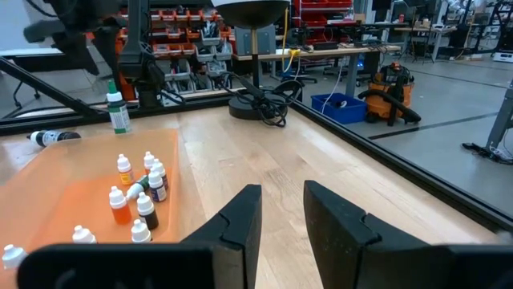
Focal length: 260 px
**Question:** To centre the printed label at (127,176) in the next shot, should the wrist yaw right or left?
**Answer:** left

**Question:** Suppose someone stood far beyond both objects, looking straight back toward the camera. Which would be farther from them, the tiny white-topped bottle at (82,237) or the printed label at (127,176)?
**Answer:** the tiny white-topped bottle

